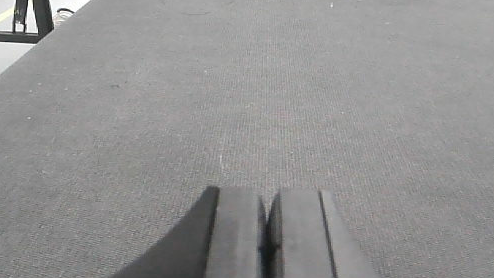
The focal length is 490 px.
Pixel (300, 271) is 132 millimetres above the table.
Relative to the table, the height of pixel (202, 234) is 132 millimetres.
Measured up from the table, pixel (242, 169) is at 0 millimetres.
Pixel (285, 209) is 130 millimetres above the table.
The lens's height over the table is 194 millimetres.
